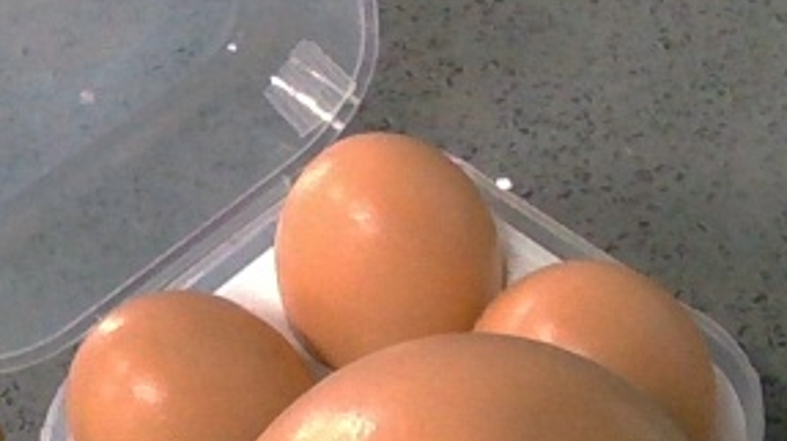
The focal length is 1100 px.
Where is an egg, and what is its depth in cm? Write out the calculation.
Location: (385, 247)
Edges: (279, 270), (490, 210)
Size in pixels = √((490 - 279)² + (270 - 210)²) = 219 px
Real size ≈ 3.9 cm
Distance = focal length · real size / size in pixels = 1100 · 3.9 / 219 = 19.6 cm
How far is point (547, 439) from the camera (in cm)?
7.6
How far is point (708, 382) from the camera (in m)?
0.168
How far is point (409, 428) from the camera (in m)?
0.078
